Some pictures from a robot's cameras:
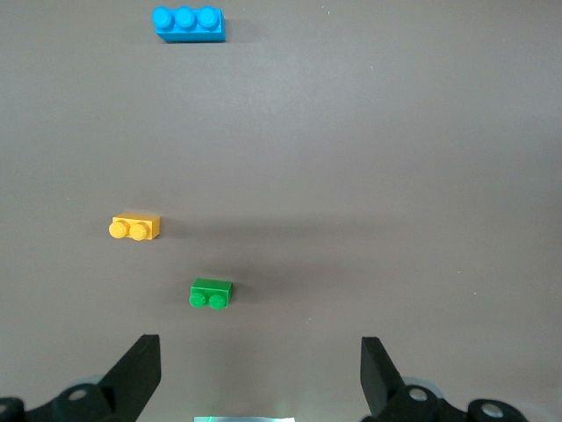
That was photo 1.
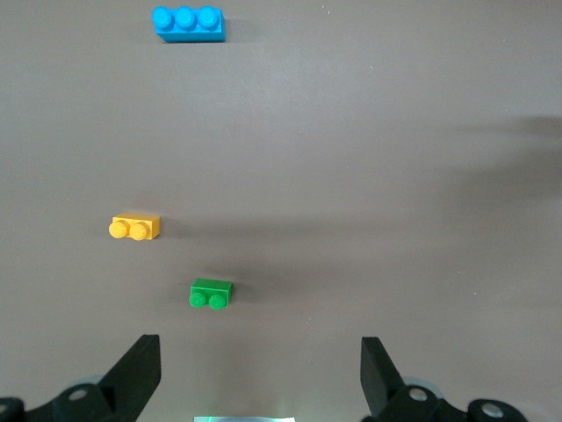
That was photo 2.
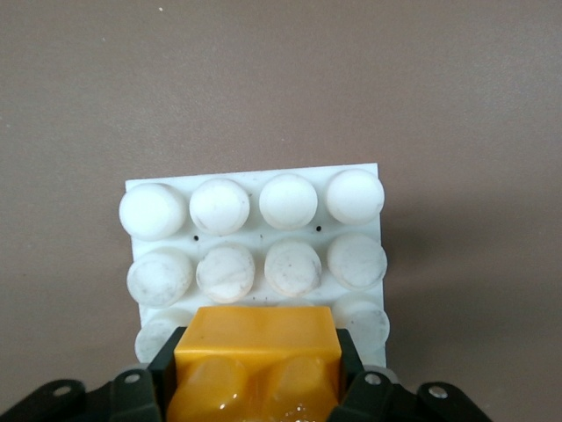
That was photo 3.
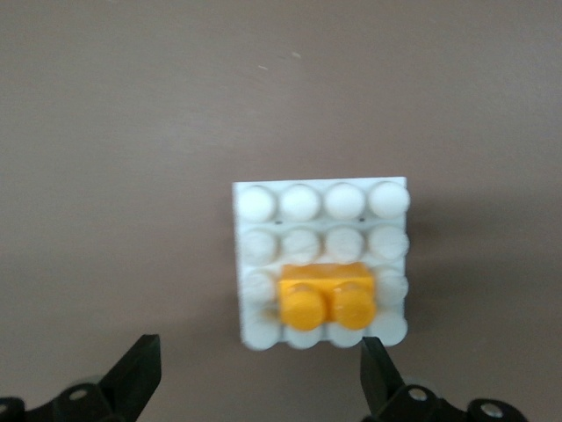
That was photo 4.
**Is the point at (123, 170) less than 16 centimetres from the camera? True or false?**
False.

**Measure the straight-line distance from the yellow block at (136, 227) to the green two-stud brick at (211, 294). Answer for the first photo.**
16.0 centimetres.

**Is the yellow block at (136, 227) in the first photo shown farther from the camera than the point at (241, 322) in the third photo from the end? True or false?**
False.

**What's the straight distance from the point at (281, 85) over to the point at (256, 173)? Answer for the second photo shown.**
14.3 centimetres.

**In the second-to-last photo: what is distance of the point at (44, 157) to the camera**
16.7 centimetres.

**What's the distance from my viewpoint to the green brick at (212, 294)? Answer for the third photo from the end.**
56.3 centimetres.

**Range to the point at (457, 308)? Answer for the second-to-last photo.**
18.3 centimetres.

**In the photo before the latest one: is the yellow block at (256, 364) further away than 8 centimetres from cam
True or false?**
True.

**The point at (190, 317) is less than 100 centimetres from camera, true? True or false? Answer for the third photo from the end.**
True.

